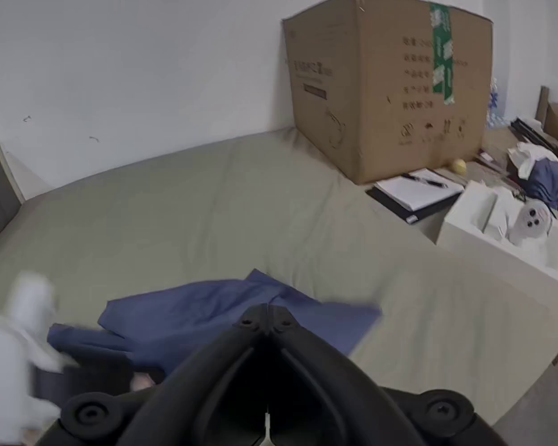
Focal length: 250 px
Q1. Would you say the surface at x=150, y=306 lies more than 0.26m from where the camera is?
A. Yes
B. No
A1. A

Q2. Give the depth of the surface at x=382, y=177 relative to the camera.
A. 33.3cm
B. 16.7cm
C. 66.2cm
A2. C

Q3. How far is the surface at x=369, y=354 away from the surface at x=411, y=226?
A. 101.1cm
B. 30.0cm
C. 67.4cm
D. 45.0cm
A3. B

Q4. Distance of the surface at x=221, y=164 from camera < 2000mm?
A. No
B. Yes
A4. B

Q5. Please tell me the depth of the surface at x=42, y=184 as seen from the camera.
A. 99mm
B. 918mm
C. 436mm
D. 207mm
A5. B

